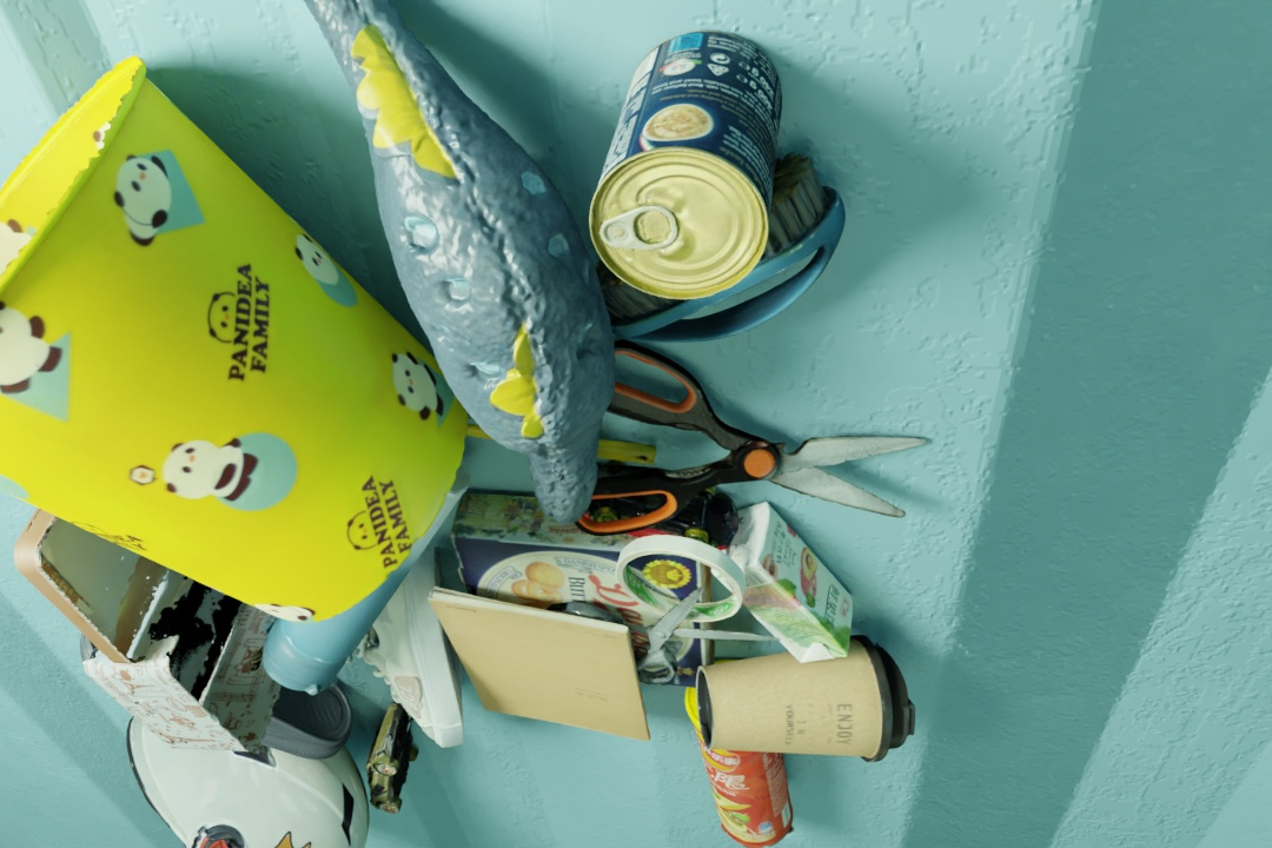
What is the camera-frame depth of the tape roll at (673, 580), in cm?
72.1
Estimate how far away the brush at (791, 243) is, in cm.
56.5
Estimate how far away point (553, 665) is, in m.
0.845
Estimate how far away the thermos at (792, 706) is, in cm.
80.1
